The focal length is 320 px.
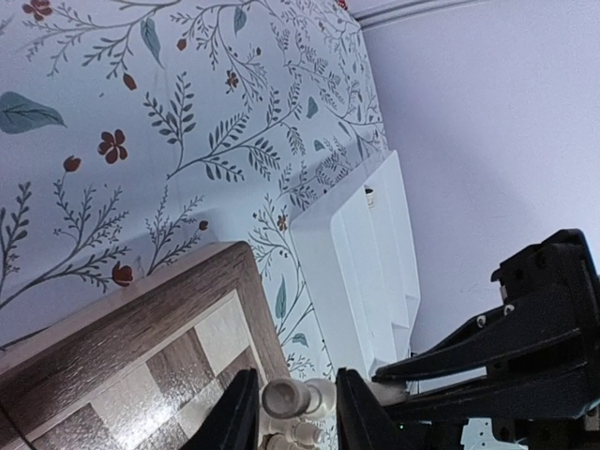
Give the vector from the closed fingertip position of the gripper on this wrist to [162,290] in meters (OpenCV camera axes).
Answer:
(-0.056, -0.023, 0.030)

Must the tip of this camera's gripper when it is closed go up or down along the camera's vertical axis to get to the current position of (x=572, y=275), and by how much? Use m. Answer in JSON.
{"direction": "up", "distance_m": 0.030}

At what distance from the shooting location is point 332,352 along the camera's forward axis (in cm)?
28.9

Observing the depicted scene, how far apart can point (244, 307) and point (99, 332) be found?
0.269ft

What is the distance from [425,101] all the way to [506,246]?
317 millimetres

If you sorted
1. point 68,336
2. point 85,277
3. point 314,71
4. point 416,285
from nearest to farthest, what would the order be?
point 68,336, point 85,277, point 314,71, point 416,285

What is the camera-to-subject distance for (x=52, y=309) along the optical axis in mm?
100

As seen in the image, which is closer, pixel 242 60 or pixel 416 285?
pixel 242 60

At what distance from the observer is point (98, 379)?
9.1 cm

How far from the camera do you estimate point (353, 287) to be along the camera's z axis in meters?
0.354

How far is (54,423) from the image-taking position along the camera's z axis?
2.83 inches

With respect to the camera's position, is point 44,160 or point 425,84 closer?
point 44,160

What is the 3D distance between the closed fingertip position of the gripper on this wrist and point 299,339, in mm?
166

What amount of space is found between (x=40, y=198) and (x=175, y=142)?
0.081 metres

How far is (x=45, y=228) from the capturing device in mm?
102

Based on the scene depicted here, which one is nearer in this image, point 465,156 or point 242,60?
point 242,60

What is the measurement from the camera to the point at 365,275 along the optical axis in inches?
14.89

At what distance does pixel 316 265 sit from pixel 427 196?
413 millimetres

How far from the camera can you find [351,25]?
1.508ft

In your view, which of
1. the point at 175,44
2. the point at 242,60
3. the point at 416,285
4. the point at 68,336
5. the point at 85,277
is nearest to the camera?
the point at 68,336

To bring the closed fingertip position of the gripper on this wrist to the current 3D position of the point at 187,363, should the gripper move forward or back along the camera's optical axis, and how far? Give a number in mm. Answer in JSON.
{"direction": "forward", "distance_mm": 35}

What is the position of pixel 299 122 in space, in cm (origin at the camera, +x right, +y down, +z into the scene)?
(0.2, -9.0, 28.3)

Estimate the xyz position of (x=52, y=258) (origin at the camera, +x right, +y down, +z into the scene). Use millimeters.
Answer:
(-100, 15, 103)

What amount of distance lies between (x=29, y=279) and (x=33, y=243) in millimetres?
15

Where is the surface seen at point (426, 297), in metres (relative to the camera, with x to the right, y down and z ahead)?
(0.271, 0.162, 0.624)

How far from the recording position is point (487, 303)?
0.563 m

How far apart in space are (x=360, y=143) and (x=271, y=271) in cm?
25.7
